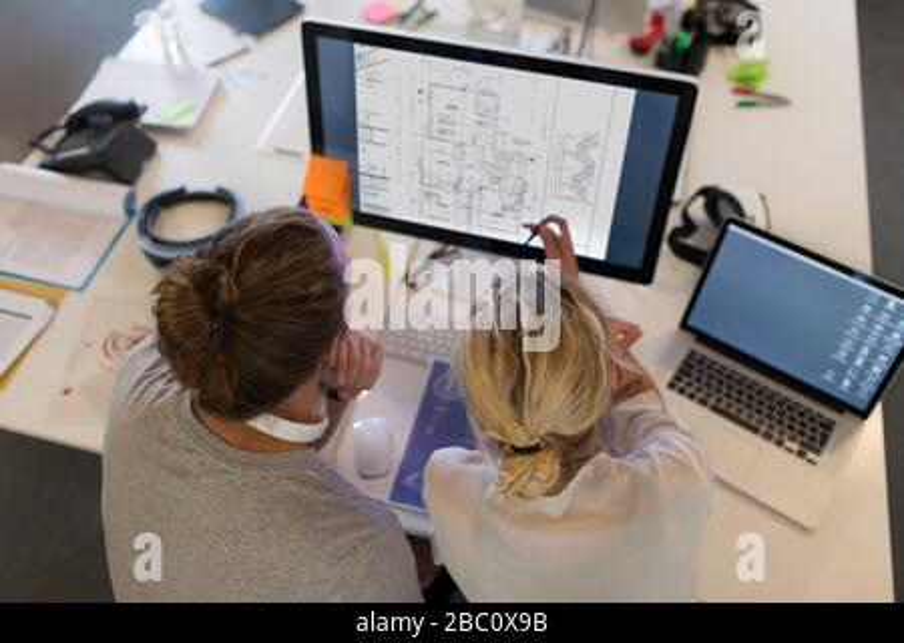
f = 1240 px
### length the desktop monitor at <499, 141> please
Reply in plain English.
About 0.56 m.

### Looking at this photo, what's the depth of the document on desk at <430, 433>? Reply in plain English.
It's roughly 1.94 m from the lens.

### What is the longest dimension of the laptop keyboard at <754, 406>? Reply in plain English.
0.26 m end to end.

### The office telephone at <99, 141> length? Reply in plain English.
Estimated 0.21 m.

